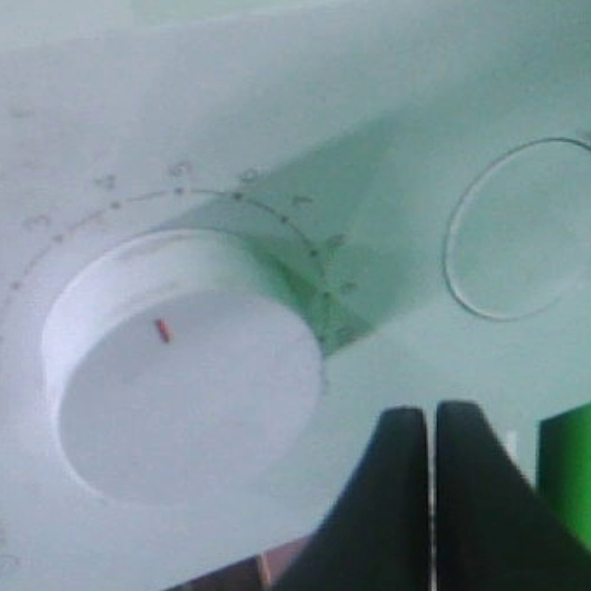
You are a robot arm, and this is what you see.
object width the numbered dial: 0.033 meters
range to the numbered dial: 0.114 meters
